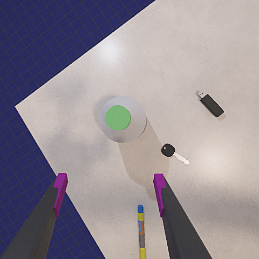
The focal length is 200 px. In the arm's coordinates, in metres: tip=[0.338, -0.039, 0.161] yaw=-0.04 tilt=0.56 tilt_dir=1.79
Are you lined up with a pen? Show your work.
Pen: pixel (141, 232)
Spot straight below the gripper: (134, 148)
Gap right in the image ~ 0.013 m
Gap up in the image ~ -0.151 m
Image right, in the arm's axes = (cos(yaw), sin(yaw)) = (cos(-0.04), sin(-0.04)) = (0.999, -0.040)
Image up, in the arm's axes = (-sin(yaw), cos(yaw)) = (0.040, 0.999)
Move = gap right * image right + gap up * image up = 0.013 * (0.999, -0.040) + (-0.151) * (0.040, 0.999) = (0.007, -0.151) m
Target = tip + move = (0.338, -0.039) + (0.007, -0.151) = (0.345, -0.190) m
Distance to move = sqrt(0.007**2 + (-0.151)**2) = 0.151 m
Lined up (within 0.02 m)? 0.151 >= 0.02, so no
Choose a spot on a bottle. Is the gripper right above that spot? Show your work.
Bottle: pixel (123, 119)
Spot straight below the gripper: (134, 148)
Gap right in the image ~ -0.003 m
Gap up in the image ~ 0.046 m
Image right, in the arm's axes = (cos(yaw), sin(yaw)) = (cos(-0.04), sin(-0.04)) = (0.999, -0.040)
Image up, in the arm's axes = (-sin(yaw), cos(yaw)) = (0.040, 0.999)
Move = gap right * image right + gap up * image up = -0.003 * (0.999, -0.040) + 0.046 * (0.040, 0.999) = (-0.001, 0.046) m
Target = tip + move = (0.338, -0.039) + (-0.001, 0.046) = (0.337, 0.007) m
Distance to move = sqrt((-0.001)**2 + 0.046**2) = 0.046 m
Lined up (within 0.02 m)? 0.046 >= 0.02, so no
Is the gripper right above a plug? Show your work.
Plug: pixel (210, 104)
Spot straight below the gripper: (134, 148)
Gap right in the image ~ 0.129 m
Gap up in the image ~ 0.076 m
Image right, in the arm's axes = (cos(yaw), sin(yaw)) = (cos(-0.04), sin(-0.04)) = (0.999, -0.040)
Image up, in the arm's axes = (-sin(yaw), cos(yaw)) = (0.040, 0.999)
Move = gap right * image right + gap up * image up = 0.129 * (0.999, -0.040) + 0.076 * (0.040, 0.999) = (0.132, 0.071) m
Target = tip + move = (0.338, -0.039) + (0.132, 0.071) = (0.470, 0.032) m
Distance to move = sqrt(0.132**2 + 0.071**2) = 0.150 m
Lined up (within 0.02 m)? 0.150 >= 0.02, so no
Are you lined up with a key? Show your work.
Key: pixel (171, 152)
Spot straight below the gripper: (134, 148)
Gap right in the image ~ 0.066 m
Gap up in the image ~ -0.006 m
Image right, in the arm's axes = (cos(yaw), sin(yaw)) = (cos(-0.04), sin(-0.04)) = (0.999, -0.040)
Image up, in the arm's axes = (-sin(yaw), cos(yaw)) = (0.040, 0.999)
Move = gap right * image right + gap up * image up = 0.066 * (0.999, -0.040) + (-0.006) * (0.040, 0.999) = (0.066, -0.009) m
Target = tip + move = (0.338, -0.039) + (0.066, -0.009) = (0.404, -0.048) m
Distance to move = sqrt(0.066**2 + (-0.009)**2) = 0.067 m
Lined up (within 0.02 m)? 0.067 >= 0.02, so no
